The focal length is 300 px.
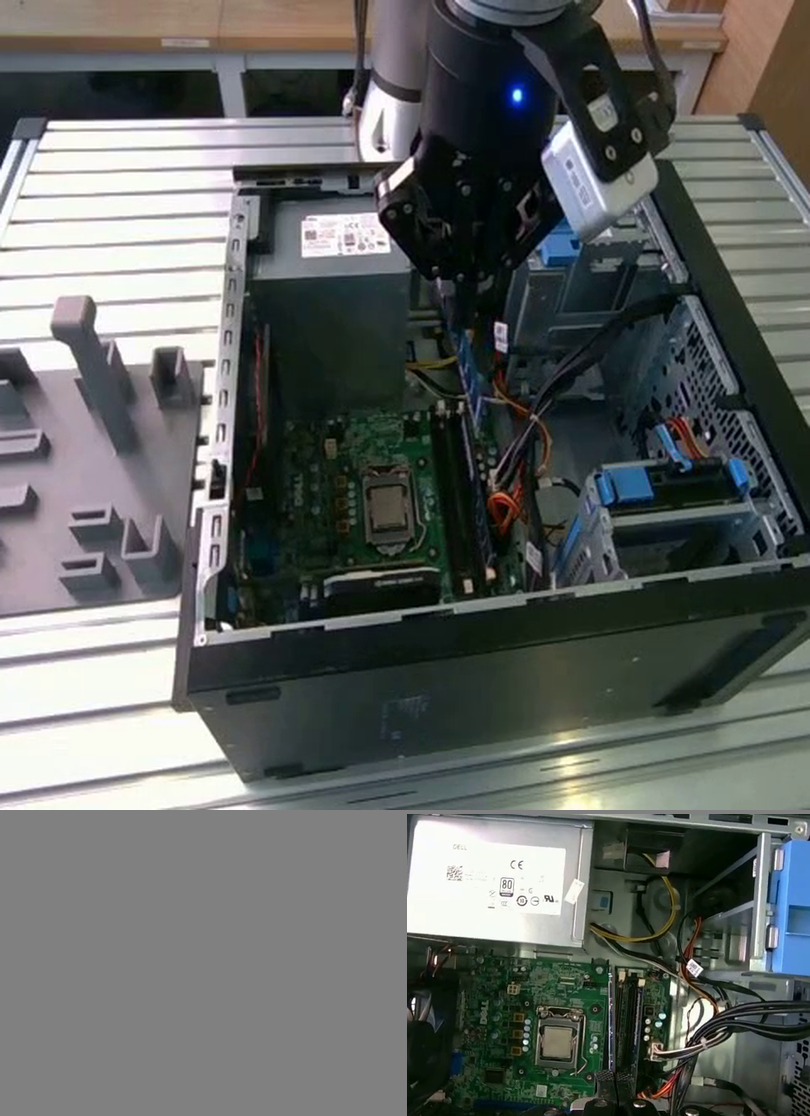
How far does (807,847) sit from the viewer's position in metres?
0.185

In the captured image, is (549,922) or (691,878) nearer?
(549,922)

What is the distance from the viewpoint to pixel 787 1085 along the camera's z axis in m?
0.352

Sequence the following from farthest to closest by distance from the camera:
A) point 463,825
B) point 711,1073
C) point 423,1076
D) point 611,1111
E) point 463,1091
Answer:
point 711,1073, point 463,1091, point 423,1076, point 463,825, point 611,1111

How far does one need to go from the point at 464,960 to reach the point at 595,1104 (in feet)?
0.877

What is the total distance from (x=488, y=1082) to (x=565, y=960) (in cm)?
15.6

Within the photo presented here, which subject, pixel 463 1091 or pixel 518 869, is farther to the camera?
pixel 463 1091

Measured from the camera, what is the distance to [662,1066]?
1.072ft

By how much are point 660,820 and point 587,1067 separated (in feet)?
0.831

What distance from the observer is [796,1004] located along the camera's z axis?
9.57 inches

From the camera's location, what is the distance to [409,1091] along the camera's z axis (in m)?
0.220

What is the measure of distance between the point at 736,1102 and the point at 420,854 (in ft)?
1.228

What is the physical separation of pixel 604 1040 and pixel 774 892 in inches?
8.55

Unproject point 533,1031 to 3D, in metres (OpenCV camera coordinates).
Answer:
(-0.082, 0.073, 0.327)

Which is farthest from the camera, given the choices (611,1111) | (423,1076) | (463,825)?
(423,1076)

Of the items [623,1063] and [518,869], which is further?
[623,1063]

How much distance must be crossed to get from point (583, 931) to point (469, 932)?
0.239 ft

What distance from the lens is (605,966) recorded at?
333 millimetres

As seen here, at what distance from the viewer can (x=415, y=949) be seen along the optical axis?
0.826 ft

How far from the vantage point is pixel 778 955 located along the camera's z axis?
187mm

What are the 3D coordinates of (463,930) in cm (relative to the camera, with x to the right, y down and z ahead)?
(-9.3, -2.2, 18.8)

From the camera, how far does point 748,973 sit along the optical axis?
0.653 feet

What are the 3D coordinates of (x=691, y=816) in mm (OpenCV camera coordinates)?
(50, -91, 185)
